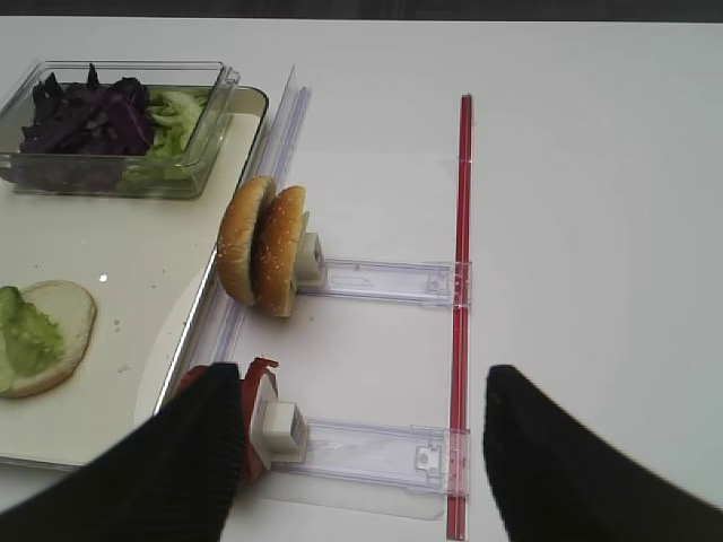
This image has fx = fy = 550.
Estimate depth: point <384, 422>. Answer in centimetres.
=> 34.9 centimeters
Does point <75, 390> lie farther from the camera than point <295, 24>?
=> no
which of point <615, 142> and point <287, 459> does the camera see from farther away
=> point <615, 142>
Guess how far point <137, 309> is from the lens. Answer in centimetres.
=> 41.1 centimeters
What's the camera depth reading for point <402, 141>, in centimetres?
=> 51.0 centimeters
